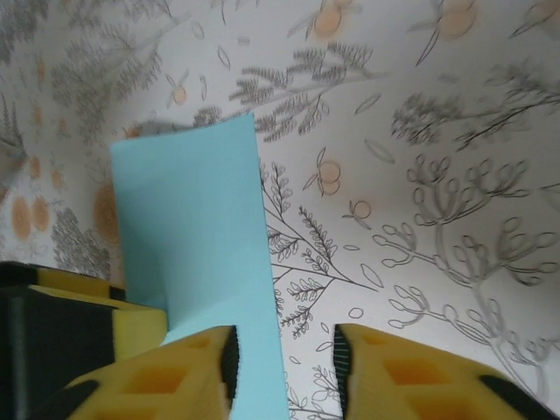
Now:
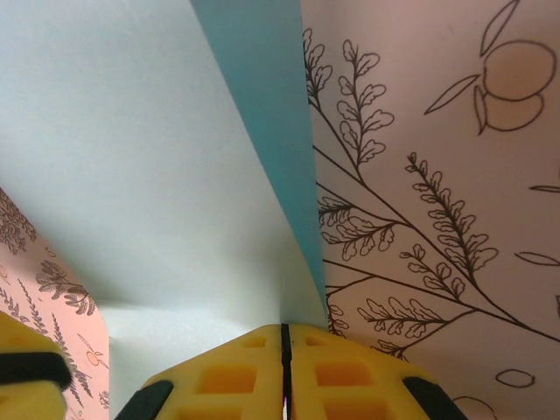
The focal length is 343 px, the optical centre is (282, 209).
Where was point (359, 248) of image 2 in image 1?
[284, 255]
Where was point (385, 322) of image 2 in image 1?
[299, 294]
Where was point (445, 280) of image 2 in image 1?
[320, 265]
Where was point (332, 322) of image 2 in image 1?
[276, 300]
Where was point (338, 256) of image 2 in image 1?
[276, 260]
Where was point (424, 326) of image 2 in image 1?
[316, 292]
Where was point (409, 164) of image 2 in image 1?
[299, 211]
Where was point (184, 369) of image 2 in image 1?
on the gripper
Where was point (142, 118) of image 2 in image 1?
[186, 198]
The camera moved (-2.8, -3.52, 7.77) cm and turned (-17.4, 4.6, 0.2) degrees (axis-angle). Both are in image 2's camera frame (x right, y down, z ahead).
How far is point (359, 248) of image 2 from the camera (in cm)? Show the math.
Match in image 1: (284, 255)
Lens distortion: small
With the camera's turn undone = (284, 255) rotated by (17.4, -4.6, -0.2) degrees = (256, 150)
Parallax in x = 256 − 359 = -103 px
Pixels from centre = 256 − 282 = -26 px
Depth = (focal length × move right − pixels from centre × move ahead) ÷ parallax = (343 × (-2.8) − (-26) × 7.77) ÷ (-103) = (-960.4 − (-202.02)) ÷ (-103) = -758.38 ÷ (-103) = 7.4 cm
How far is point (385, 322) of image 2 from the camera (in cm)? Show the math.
Match in image 1: (299, 294)
Lens distortion: small
With the camera's turn undone = (299, 294) rotated by (17.4, -4.6, -0.2) degrees = (271, 188)
Parallax in y = 188 − 322 = -134 px
Pixels from centre = 188 − 209 = -21 px
Depth = (focal length × move down − pixels from centre × move ahead) ÷ parallax = (343 × (-3.52) − (-21) × 7.77) ÷ (-134) = (-1207.36 − (-163.17)) ÷ (-134) = -1044.19 ÷ (-134) = 7.8 cm
